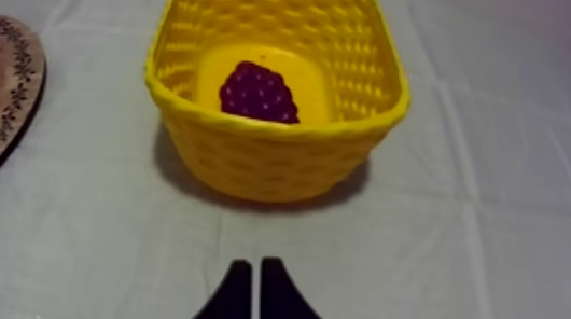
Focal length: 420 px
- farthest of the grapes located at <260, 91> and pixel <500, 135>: pixel <500, 135>
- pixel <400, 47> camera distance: 486 millimeters
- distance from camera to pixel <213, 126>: 232 millimeters
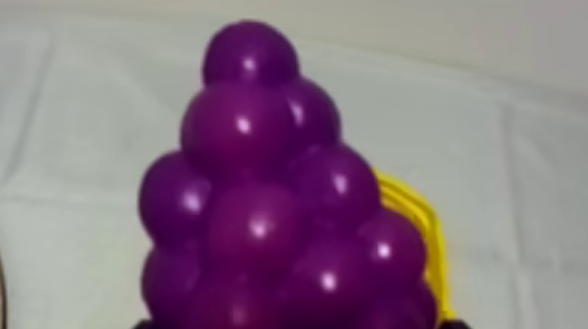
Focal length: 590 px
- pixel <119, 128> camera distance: 484 millimeters
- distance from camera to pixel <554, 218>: 482 millimeters
